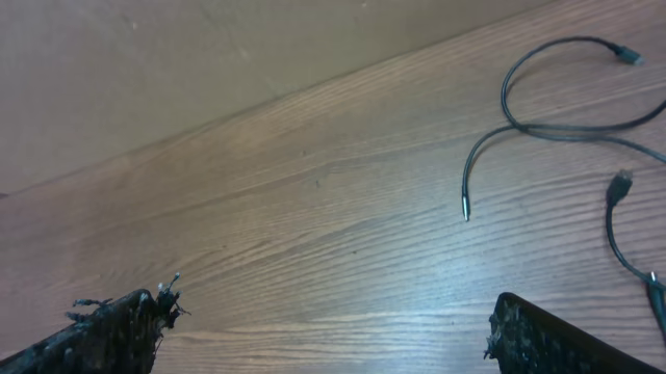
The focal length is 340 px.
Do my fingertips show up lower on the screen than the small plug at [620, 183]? Yes.
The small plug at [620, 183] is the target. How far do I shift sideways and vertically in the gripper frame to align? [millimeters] Right: 315 mm, down: 78 mm.
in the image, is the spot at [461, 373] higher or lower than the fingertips Lower.
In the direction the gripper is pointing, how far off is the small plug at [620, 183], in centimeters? 26.4 cm.
